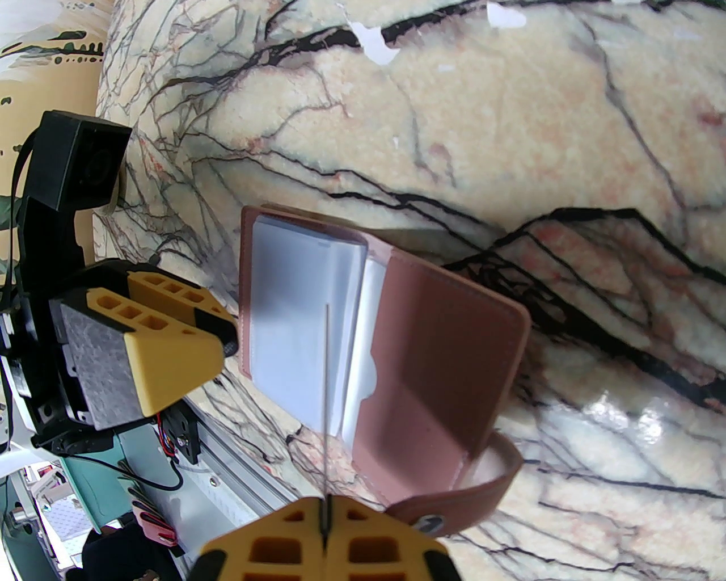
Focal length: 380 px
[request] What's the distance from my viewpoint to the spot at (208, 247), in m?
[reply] It's roughly 0.241 meters from the lens.
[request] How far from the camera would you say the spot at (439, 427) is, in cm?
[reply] Depth: 11.8 centimeters.
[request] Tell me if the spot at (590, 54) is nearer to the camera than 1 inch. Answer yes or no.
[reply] No.
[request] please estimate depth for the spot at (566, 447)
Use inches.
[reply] The camera is 4.2 inches from the spot at (566, 447).
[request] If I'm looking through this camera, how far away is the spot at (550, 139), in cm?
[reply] About 9.6 centimeters from the camera.
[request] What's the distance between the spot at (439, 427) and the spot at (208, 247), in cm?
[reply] That's roughly 18.5 centimeters.
